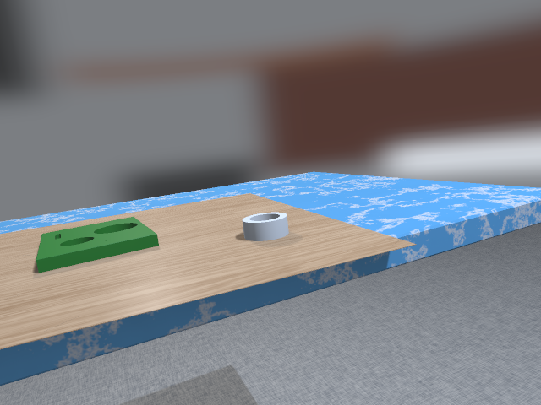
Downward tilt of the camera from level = 10°
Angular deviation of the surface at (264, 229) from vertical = 0°
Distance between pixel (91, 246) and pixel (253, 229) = 0.161 metres
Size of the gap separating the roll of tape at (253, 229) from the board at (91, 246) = 0.092 metres
